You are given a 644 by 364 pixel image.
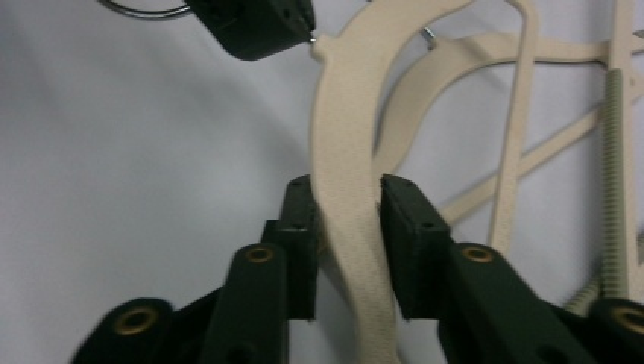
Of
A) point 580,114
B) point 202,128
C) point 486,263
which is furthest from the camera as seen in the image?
point 580,114

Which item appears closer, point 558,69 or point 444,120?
point 444,120

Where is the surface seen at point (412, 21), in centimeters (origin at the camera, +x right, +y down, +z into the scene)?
(2.6, -4.6, 9.4)

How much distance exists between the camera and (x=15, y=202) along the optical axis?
11.1cm

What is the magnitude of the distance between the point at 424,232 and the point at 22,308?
11.8 centimetres

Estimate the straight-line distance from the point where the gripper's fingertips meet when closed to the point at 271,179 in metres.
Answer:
0.031

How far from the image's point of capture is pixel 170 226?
0.369 feet

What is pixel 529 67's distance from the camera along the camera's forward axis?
0.161m

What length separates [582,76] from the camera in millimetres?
163

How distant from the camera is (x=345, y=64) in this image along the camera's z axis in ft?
0.274

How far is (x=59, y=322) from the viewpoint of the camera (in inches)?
3.82

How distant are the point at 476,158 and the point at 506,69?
2.32 inches

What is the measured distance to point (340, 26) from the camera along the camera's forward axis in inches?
6.48

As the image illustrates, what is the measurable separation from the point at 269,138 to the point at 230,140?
1.5 cm

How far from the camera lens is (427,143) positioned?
0.137 m

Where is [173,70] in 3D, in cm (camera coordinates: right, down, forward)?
(-6.4, -4.8, 14.2)

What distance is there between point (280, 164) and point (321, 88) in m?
0.051

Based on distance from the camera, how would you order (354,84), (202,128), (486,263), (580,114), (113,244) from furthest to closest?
(580,114)
(202,128)
(113,244)
(354,84)
(486,263)

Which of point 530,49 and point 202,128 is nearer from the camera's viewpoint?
point 202,128

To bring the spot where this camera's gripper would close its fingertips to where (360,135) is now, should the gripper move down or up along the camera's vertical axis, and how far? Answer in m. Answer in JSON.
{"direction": "up", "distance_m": 0.018}

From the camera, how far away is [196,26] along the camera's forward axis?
0.155 metres

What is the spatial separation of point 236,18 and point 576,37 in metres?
0.187

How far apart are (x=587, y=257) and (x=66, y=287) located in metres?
0.178

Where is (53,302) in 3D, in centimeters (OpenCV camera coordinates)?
(-8.1, 3.7, 9.9)

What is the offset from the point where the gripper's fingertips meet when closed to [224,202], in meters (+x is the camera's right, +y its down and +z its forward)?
(-0.044, 0.001, 0.006)

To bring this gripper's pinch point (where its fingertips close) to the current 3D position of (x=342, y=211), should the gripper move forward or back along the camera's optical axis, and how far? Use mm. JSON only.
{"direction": "back", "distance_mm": 34}

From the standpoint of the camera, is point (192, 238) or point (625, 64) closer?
point (192, 238)
